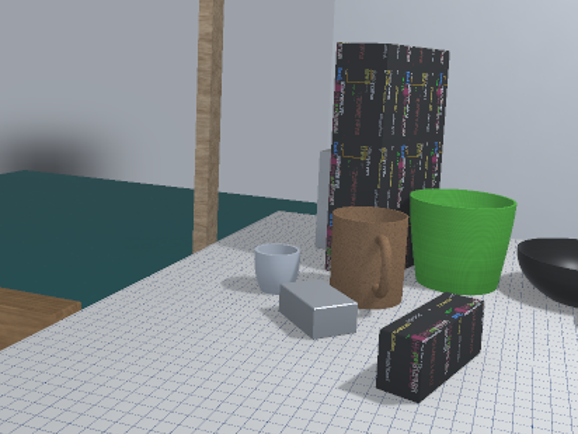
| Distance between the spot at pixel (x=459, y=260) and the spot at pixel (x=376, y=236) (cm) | 11 centimetres |
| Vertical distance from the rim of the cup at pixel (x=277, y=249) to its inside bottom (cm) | 4 centimetres |
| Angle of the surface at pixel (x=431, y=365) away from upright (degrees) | 0 deg |
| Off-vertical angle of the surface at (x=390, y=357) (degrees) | 0 deg |
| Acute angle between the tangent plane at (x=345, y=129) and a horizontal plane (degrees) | 90 deg |
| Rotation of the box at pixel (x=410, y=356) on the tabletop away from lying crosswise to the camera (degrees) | 52 deg |
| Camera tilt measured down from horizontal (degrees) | 13 deg |
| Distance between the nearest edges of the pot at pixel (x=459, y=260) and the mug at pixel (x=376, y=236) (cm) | 3 centimetres |
